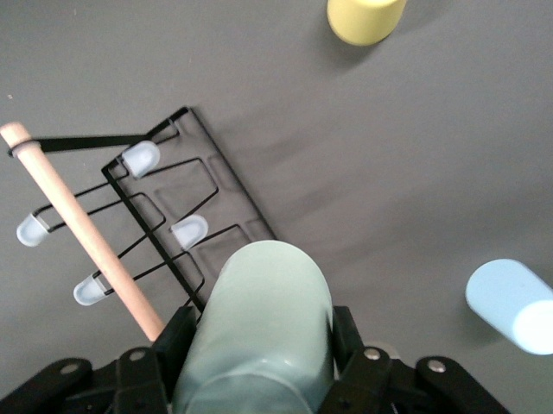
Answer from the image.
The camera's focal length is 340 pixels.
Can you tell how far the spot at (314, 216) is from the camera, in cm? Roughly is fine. It's 39 centimetres away.
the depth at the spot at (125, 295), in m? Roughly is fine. I'd estimate 0.22 metres.
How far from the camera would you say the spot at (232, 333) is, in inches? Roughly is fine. Depth: 5 inches.
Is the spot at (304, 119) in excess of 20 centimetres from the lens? Yep
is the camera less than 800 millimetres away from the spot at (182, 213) Yep
